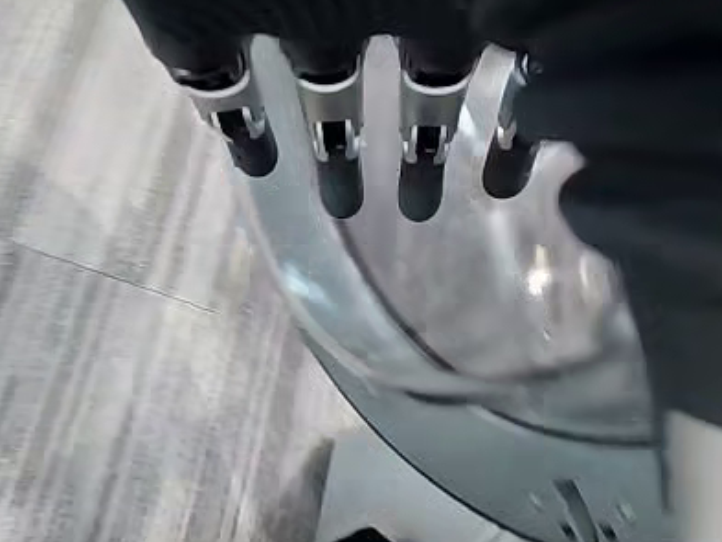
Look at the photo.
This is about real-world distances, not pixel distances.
Euclidean distance the point at (67, 346) to the point at (307, 140) ... 32.9 centimeters.
Euclidean distance the point at (561, 122) to the point at (250, 74) ... 7.4 centimeters.
Euclidean distance the point at (4, 364) to the point at (67, 344) ... 4.7 centimeters.
depth order the point at (307, 140) vs the point at (561, 122) - farther ... The point at (307, 140).
distance from camera to the point at (67, 344) ... 49.7 centimeters.
